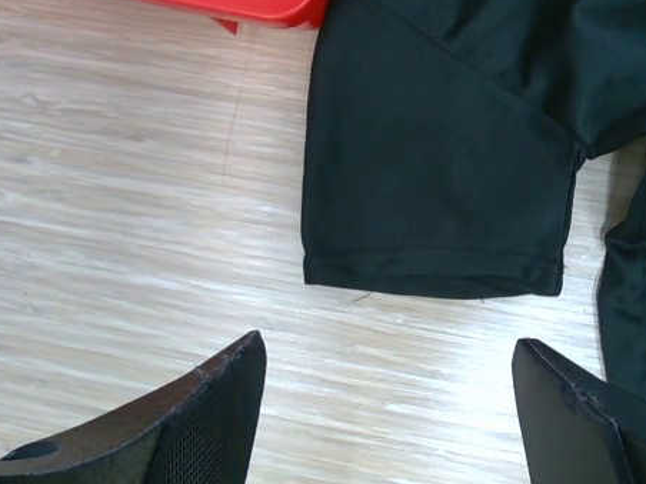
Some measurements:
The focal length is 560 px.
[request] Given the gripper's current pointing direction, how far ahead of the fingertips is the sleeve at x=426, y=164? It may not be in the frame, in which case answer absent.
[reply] ~152 mm
